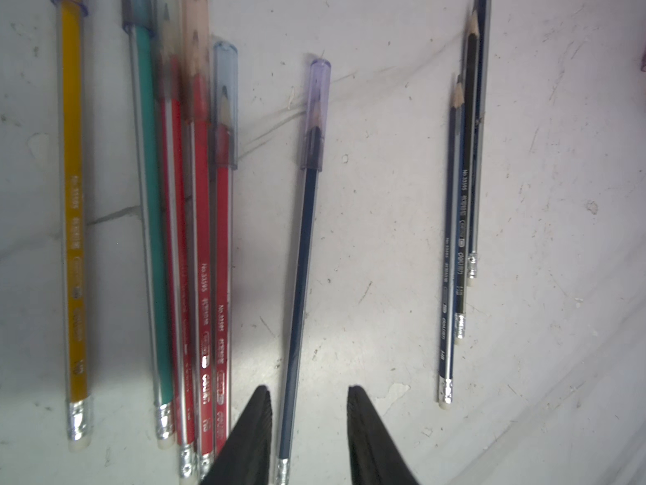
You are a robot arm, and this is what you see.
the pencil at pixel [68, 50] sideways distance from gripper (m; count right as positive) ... -0.086
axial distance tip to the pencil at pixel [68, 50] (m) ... 0.054
